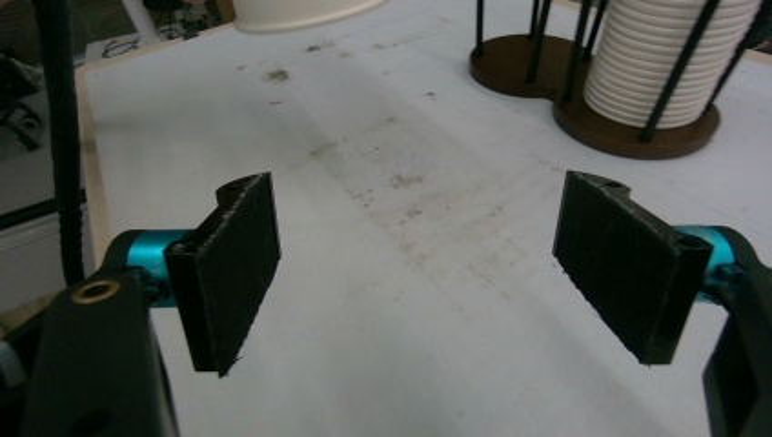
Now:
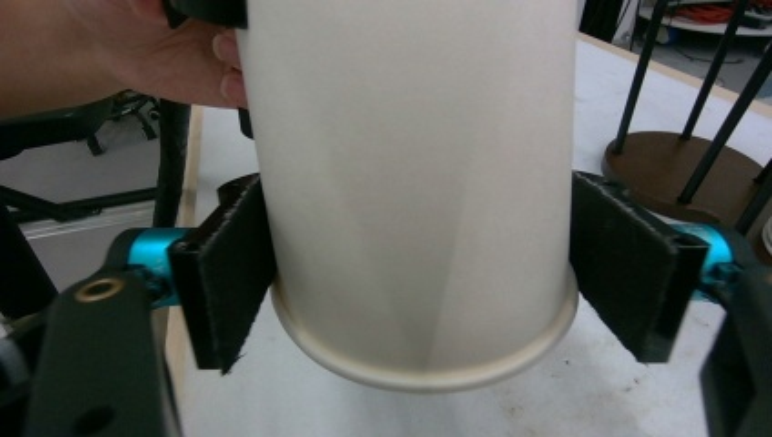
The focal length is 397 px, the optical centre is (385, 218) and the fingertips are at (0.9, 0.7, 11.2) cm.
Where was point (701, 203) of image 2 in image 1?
[543, 80]
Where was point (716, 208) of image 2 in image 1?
[552, 82]
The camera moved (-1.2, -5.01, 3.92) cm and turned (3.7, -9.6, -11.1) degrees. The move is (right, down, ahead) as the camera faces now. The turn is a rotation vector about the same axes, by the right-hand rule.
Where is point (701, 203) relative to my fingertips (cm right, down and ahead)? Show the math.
Match in image 1: (543, 80)
Lens distortion: small
With the camera's turn undone = (543, 80) rotated by (-3.7, 9.6, 11.1) degrees = (646, 139)
Disparity in y = 139 − 203 = -64 px
Pixels from centre = 139 − 218 = -79 px
Depth = (focal length × move down − pixels from centre × move ahead) ÷ disparity = (397 × (-5.01) − (-79) × 3.92) ÷ (-64) = (-1988.97 − (-309.68)) ÷ (-64) = -1679.29 ÷ (-64) = 26.2 cm
Right of the camera ≈ 21.1 cm
Down from the camera ≈ -1.0 cm
Offset = (right, down, depth) − fingertips = (21.1, -1.0, 26.2) − (0.9, 0.7, 11.2) = (20.2, -1.7, 15.0) cm
Between the fingers? no
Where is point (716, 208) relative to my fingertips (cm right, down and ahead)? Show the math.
Match in image 1: (552, 82)
Lens distortion: small
With the camera's turn undone = (552, 82) rotated by (-3.7, 9.6, 11.1) degrees = (656, 142)
Disparity in y = 142 − 208 = -66 px
Pixels from centre = 142 − 218 = -76 px
Depth = (focal length × move down − pixels from centre × move ahead) ÷ disparity = (397 × (-5.01) − (-76) × 3.92) ÷ (-66) = (-1988.97 − (-297.92)) ÷ (-66) = -1691.05 ÷ (-66) = 25.6 cm
Right of the camera ≈ 21.6 cm
Down from the camera ≈ -0.6 cm
Offset = (right, down, depth) − fingertips = (21.6, -0.6, 25.6) − (0.9, 0.7, 11.2) = (20.7, -1.3, 14.4) cm
Between the fingers? no
